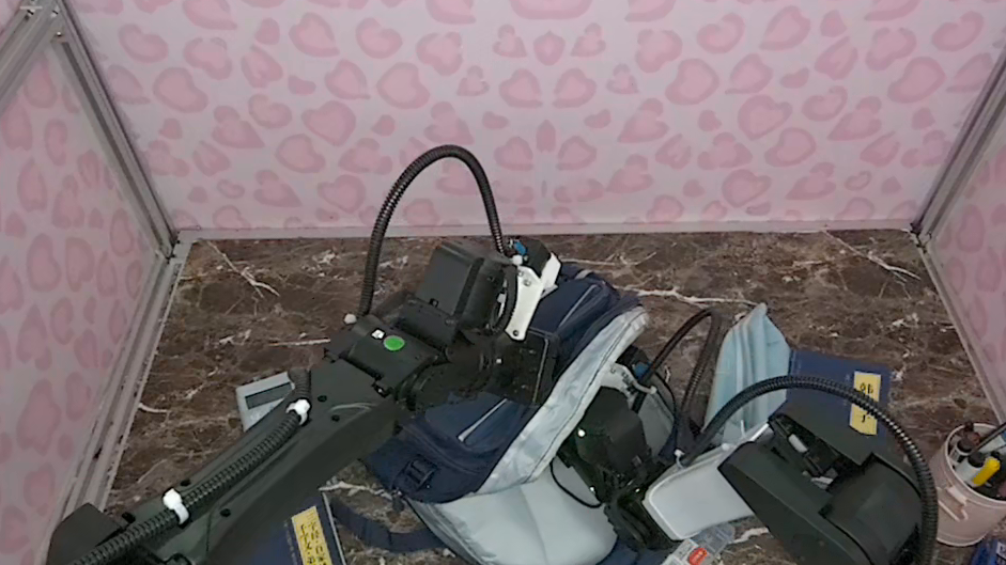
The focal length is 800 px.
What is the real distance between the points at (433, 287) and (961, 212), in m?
0.939
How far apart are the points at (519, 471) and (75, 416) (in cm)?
65.1
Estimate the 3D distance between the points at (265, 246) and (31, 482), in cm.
45.0
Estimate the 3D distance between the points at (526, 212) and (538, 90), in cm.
22.0
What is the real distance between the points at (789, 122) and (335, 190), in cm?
66.7
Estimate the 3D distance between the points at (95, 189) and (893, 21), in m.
1.076
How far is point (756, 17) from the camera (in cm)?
100.6
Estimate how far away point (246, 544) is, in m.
0.487
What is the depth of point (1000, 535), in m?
0.920
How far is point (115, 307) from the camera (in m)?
1.159
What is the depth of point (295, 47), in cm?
103.2
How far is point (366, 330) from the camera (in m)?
0.594
